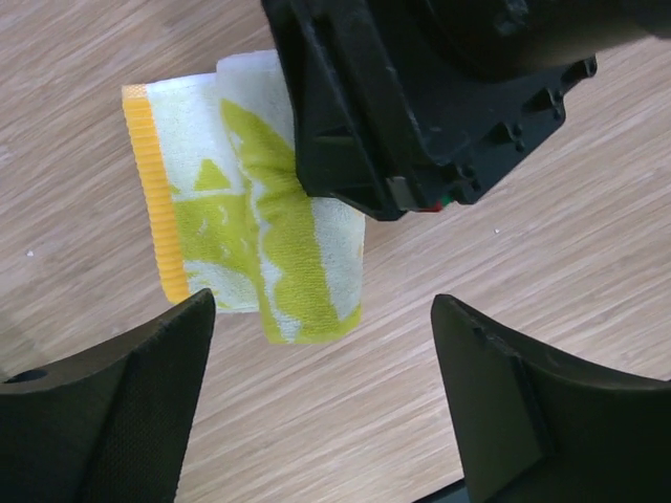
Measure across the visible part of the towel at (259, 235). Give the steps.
Real size ~ 12.2 cm
Endpoints: (221, 61), (283, 343)
Size in pixels = sqrt((283 - 221)**2 + (343 - 61)**2) = 289 px
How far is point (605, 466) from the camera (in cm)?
6.2
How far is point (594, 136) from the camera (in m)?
0.222
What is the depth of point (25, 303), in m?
0.233
